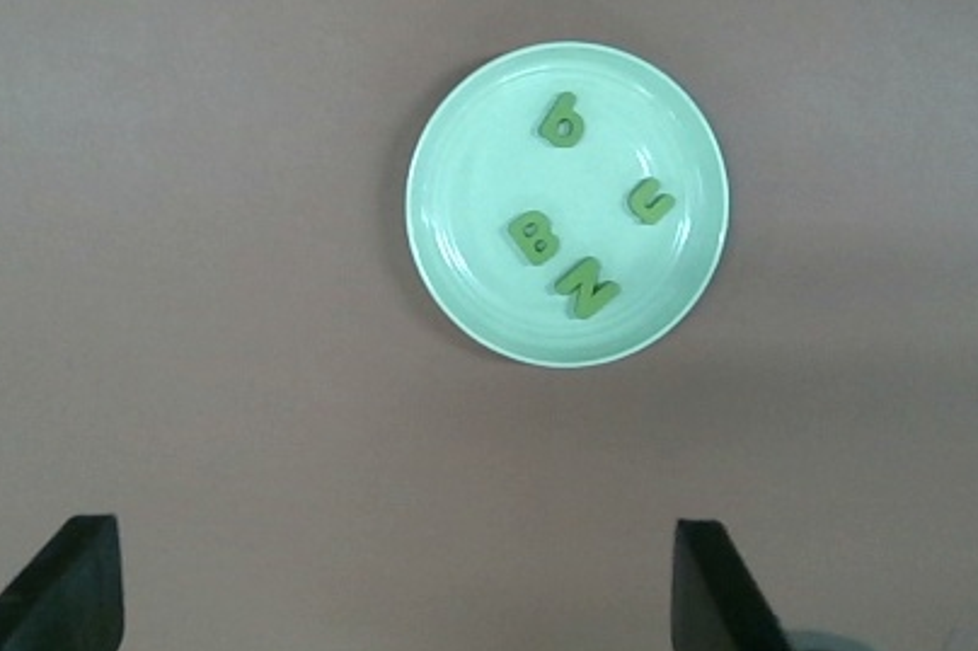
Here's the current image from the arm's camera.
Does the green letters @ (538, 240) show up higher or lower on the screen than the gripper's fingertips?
higher
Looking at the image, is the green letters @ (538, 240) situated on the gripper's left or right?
right
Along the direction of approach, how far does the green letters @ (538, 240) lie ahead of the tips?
430 mm
